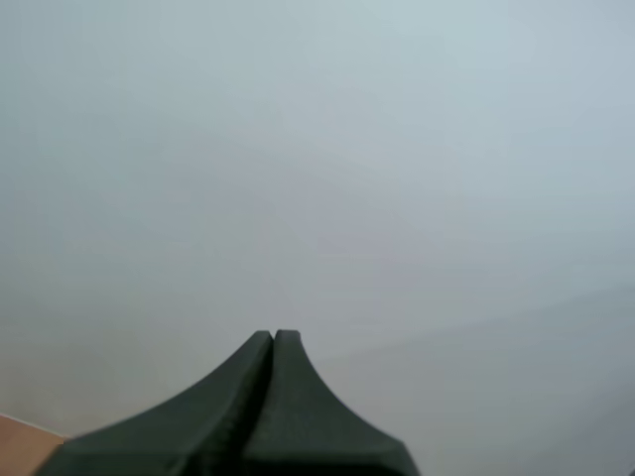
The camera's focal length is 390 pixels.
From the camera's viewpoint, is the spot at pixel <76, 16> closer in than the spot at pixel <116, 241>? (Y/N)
Y
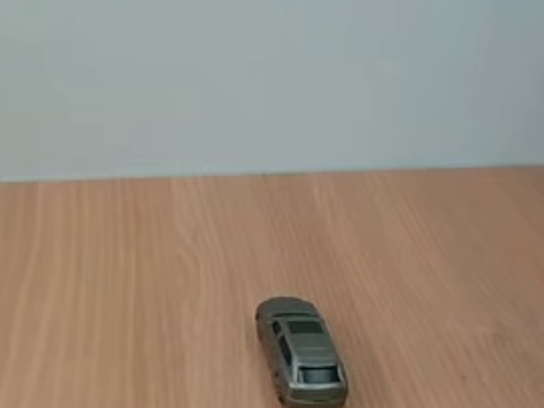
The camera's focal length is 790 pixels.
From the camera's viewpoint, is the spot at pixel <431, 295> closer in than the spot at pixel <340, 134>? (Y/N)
Y
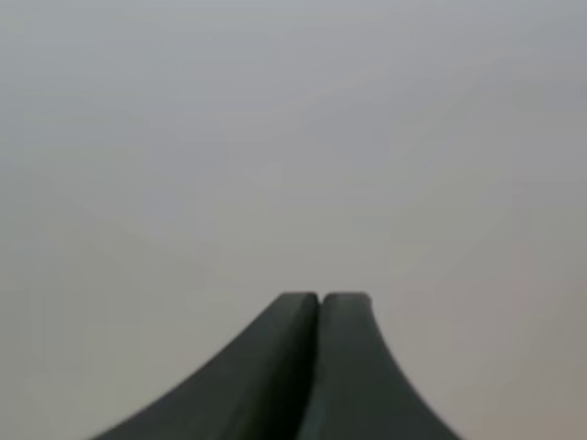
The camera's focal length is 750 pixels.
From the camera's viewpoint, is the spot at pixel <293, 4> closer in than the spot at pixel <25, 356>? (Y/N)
Y
